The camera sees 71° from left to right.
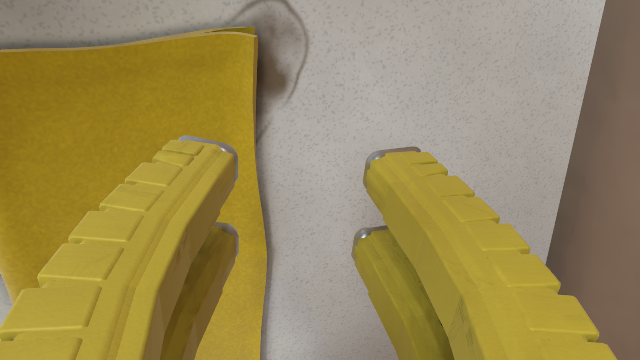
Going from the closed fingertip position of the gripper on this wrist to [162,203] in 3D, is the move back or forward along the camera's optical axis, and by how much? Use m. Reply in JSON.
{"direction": "back", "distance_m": 0.042}

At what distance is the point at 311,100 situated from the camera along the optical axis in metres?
0.299

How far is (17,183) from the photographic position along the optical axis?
248mm

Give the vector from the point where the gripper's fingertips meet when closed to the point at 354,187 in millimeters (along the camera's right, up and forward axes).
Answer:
(34, 4, 203)

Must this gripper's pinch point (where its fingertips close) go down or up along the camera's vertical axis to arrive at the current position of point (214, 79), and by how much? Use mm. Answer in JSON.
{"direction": "up", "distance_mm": 68}

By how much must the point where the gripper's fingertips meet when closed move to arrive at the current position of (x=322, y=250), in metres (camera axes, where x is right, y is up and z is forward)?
(0.009, -0.048, 0.225)

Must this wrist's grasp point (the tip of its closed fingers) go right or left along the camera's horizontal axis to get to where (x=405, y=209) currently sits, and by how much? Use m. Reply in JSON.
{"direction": "right", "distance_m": 0.029}

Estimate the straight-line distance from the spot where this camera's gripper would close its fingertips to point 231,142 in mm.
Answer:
149

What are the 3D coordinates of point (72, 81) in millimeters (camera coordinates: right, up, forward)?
(-129, 51, 234)

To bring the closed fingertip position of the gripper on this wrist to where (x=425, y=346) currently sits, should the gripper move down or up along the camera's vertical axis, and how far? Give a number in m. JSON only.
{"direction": "down", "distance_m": 0.032}

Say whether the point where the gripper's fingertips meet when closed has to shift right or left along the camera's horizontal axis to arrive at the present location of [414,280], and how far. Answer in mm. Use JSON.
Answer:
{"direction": "right", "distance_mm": 35}

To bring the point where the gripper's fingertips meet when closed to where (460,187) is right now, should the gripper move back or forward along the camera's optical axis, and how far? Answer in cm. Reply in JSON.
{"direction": "back", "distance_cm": 2.5}

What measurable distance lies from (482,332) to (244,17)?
0.744 feet

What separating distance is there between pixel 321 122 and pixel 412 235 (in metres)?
0.206

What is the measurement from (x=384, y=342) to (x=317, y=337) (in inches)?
3.32

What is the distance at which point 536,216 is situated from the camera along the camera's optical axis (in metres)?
0.451

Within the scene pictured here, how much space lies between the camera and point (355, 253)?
0.154 m

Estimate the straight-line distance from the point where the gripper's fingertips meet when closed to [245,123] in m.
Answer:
0.144

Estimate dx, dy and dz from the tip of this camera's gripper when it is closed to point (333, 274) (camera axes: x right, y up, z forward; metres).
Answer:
(0.019, -0.072, 0.244)

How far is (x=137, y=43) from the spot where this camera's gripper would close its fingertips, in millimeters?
150
